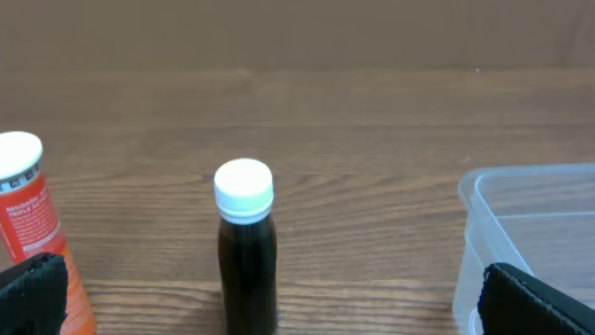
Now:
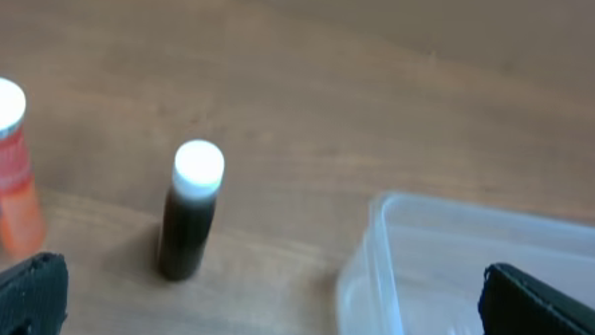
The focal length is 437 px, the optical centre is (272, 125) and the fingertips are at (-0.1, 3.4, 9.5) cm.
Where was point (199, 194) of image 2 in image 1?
[250, 215]
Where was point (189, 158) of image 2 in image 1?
[230, 174]
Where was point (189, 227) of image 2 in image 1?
[247, 255]
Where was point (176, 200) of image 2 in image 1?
[226, 228]
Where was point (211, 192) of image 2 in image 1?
[264, 210]
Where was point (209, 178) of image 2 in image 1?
[257, 192]
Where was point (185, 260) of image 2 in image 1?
[256, 314]
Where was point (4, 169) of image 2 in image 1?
[30, 231]
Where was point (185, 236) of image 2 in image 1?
[246, 270]
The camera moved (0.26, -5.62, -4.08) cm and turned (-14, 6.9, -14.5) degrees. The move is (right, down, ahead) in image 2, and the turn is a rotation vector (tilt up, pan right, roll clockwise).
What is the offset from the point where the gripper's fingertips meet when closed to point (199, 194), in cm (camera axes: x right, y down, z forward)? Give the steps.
In image 1: (250, 215)
Lens distortion: small
Without the rotation = (250, 215) rotated by (14, -6.9, 14.5) degrees = (189, 94)
Parallax in y = 94 − 194 = -100 px
Pixels from centre = 94 − 125 = -31 px
Depth = (focal length × move down − pixels from centre × move ahead) ÷ parallax = (437 × (-5.62) − (-31) × (-4.08)) ÷ (-100) = (-2455.94 − 126.48) ÷ (-100) = -2582.42 ÷ (-100) = 25.8 cm
Right of the camera = (x − centre x) × depth ÷ focal length = (199 − 272) × 25.8 ÷ 437 = -4.3 cm
Down from the camera = (y − centre y) × depth ÷ focal length = (194 − 125) × 25.8 ÷ 437 = 4.1 cm
From the fingertips = (right, down, depth) − fingertips = (-4.3, 4.1, 25.8) − (-0.1, 3.4, 9.5) = (-4.2, 0.7, 16.3) cm
If I closed now, would that point be between the fingertips? no
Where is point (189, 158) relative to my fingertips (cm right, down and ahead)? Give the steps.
In image 1: (230, 174)
Lens distortion: small
Without the rotation = (230, 174) rotated by (14, -6.9, 14.5) degrees = (178, 48)
Parallax in y = 48 − 158 = -110 px
Pixels from centre = 48 − 125 = -77 px
Depth = (focal length × move down − pixels from centre × move ahead) ÷ parallax = (437 × (-5.62) − (-77) × (-4.08)) ÷ (-110) = (-2455.94 − 314.16) ÷ (-110) = -2770.1 ÷ (-110) = 25.2 cm
Right of the camera = (x − centre x) × depth ÷ focal length = (189 − 272) × 25.2 ÷ 437 = -4.8 cm
Down from the camera = (y − centre y) × depth ÷ focal length = (158 − 125) × 25.2 ÷ 437 = 1.9 cm
From the fingertips = (right, down, depth) − fingertips = (-4.8, 1.9, 25.2) − (-0.1, 3.4, 9.5) = (-4.7, -1.5, 15.7) cm
If I closed now, would that point be between the fingertips? no
